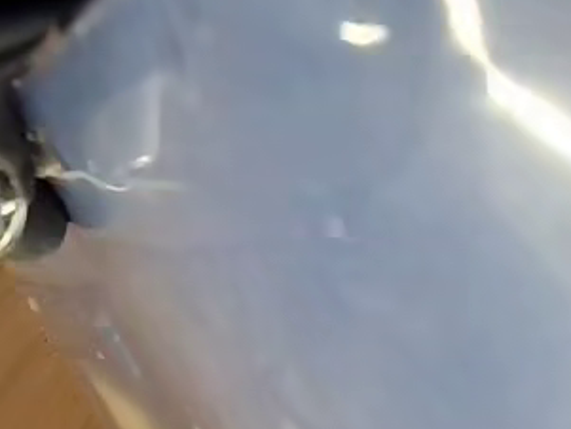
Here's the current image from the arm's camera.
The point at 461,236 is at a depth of 7.2 cm.
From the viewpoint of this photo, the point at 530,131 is 7.0 cm away.
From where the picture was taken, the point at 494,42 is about 7.1 cm away.
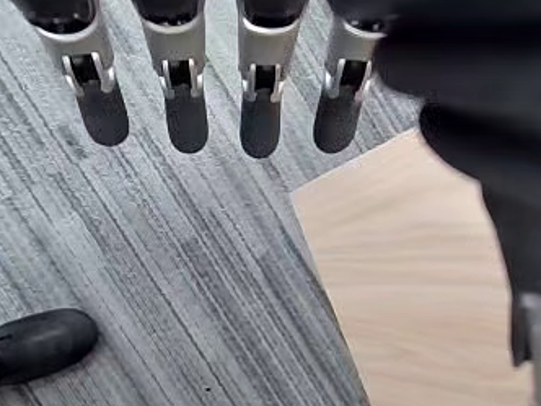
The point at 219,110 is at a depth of 68.5 cm.
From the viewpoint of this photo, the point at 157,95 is 65.2 cm away.
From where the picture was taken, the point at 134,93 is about 64.0 cm away.
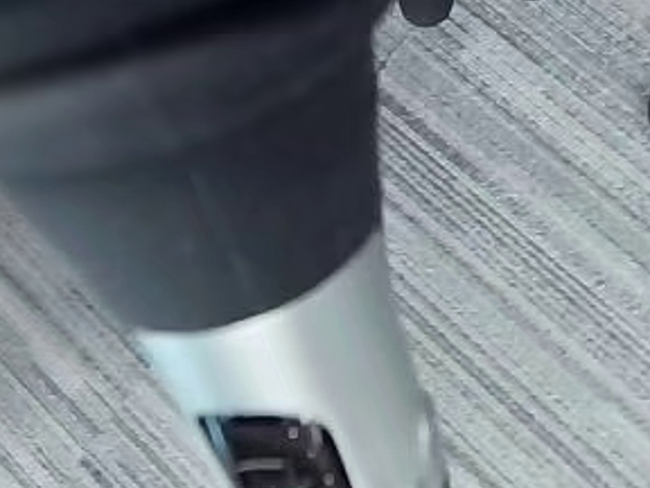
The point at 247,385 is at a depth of 5.5 cm.
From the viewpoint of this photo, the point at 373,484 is 6.3 cm away.
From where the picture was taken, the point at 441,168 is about 57.6 cm away.
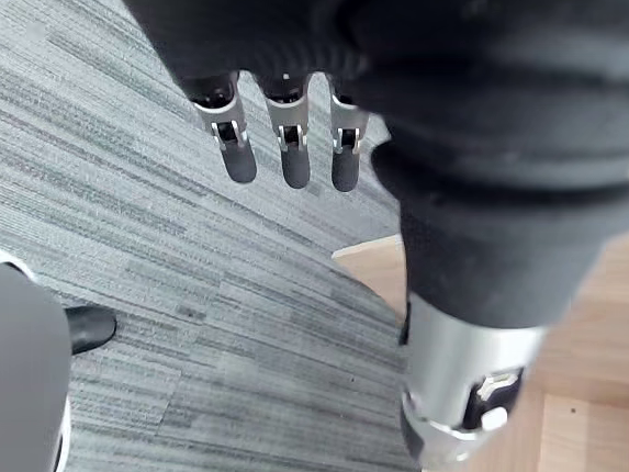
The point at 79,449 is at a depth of 48.5 cm.
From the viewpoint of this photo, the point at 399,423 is 74.4 cm away.
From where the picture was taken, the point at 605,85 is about 3.5 cm away.
